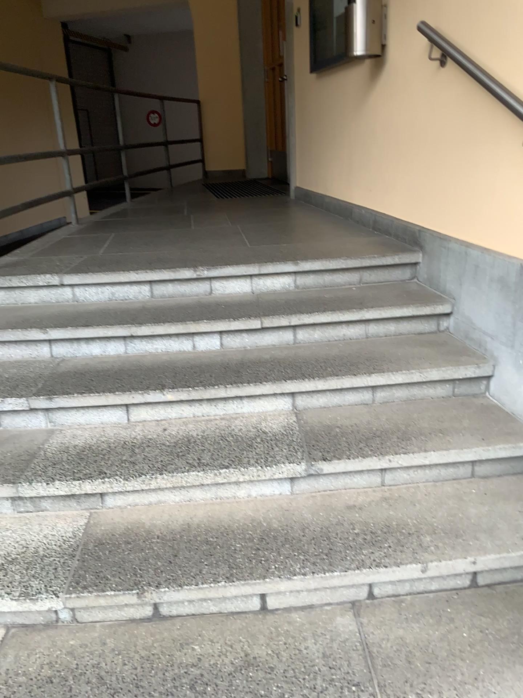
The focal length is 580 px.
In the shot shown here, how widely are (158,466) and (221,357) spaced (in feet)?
1.87

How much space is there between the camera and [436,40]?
2383mm

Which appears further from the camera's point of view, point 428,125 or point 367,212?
point 367,212

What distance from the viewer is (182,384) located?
213 centimetres

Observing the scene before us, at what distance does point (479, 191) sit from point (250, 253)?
41.2 inches

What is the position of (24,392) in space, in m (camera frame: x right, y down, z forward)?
(-0.86, 0.19, 2.12)

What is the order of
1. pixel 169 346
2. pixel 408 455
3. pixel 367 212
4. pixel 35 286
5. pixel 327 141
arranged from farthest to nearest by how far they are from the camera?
pixel 327 141 > pixel 367 212 > pixel 35 286 > pixel 169 346 > pixel 408 455

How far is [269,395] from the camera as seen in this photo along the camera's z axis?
2.14 meters

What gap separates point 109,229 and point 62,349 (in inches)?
53.3

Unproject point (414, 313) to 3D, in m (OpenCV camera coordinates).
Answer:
(0.63, -0.11, 2.35)

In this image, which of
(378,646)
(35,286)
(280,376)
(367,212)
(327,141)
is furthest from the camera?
(327,141)

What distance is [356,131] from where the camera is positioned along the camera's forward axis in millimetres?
3395

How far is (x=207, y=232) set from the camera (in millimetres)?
3217

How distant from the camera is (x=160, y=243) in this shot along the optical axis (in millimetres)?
3045

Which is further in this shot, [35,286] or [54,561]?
[35,286]

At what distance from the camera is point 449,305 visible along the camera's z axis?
2393 millimetres

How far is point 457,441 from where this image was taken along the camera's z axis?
6.32 ft

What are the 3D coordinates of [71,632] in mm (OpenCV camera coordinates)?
(-529, 813, 1615)

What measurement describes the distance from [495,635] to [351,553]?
42 centimetres

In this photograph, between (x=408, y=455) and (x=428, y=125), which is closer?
(x=408, y=455)

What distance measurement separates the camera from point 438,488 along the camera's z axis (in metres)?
1.88

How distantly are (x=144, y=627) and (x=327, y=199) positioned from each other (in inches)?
126

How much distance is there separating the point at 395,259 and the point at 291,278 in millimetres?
501
